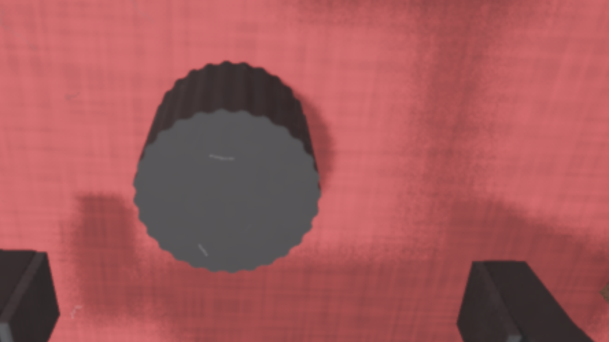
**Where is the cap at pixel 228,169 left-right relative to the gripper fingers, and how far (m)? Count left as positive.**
+0.006

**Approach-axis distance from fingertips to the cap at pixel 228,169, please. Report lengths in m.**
0.008

